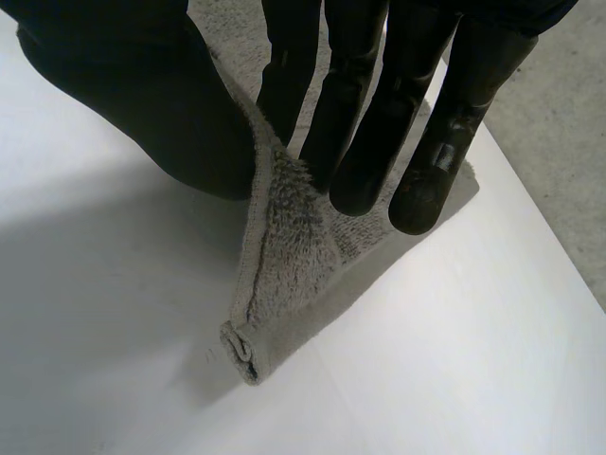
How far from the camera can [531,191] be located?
1.917 ft

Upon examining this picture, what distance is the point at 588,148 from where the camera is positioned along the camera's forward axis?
52.7 centimetres

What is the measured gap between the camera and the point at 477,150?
53.1cm

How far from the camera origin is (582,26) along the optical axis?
497mm

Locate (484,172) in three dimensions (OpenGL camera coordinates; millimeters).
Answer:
(254, 72, -511)

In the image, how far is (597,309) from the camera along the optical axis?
55.6cm

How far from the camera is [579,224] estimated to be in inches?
21.95

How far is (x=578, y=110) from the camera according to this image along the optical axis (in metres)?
0.523

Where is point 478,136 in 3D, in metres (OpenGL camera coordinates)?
(0.269, 0.131, -0.558)

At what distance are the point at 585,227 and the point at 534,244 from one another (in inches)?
4.48

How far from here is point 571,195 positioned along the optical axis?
0.554 m

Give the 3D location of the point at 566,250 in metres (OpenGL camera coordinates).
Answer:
(0.416, -0.041, -0.576)

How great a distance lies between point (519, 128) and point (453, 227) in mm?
287

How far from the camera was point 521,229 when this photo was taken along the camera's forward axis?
50.3cm
